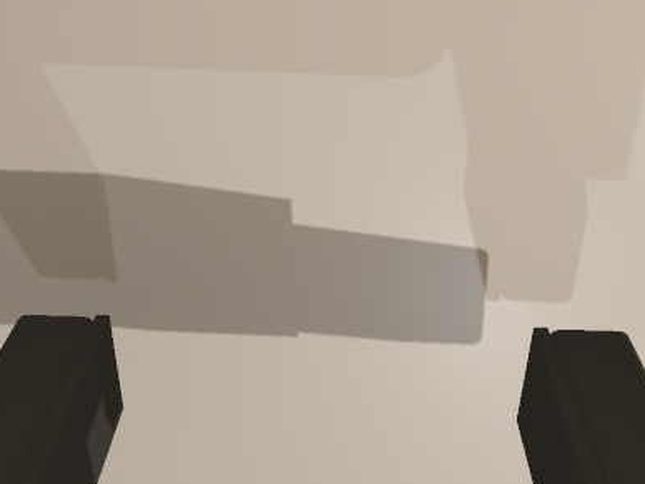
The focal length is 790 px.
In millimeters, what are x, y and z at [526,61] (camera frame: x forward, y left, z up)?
(116, -30, 26)

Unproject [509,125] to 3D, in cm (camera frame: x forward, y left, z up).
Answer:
(12.0, -2.8, 1.8)

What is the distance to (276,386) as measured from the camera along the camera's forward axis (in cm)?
14.7

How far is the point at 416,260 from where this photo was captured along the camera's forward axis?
132 mm

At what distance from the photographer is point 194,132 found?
0.12 metres

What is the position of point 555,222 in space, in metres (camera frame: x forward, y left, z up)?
(0.128, -0.037, 0.003)

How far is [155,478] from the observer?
0.16 metres

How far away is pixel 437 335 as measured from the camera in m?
0.14

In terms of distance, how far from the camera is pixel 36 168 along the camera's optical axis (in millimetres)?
128

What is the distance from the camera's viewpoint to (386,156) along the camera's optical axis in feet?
0.41

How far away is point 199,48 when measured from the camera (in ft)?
0.38

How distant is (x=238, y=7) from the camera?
114 millimetres
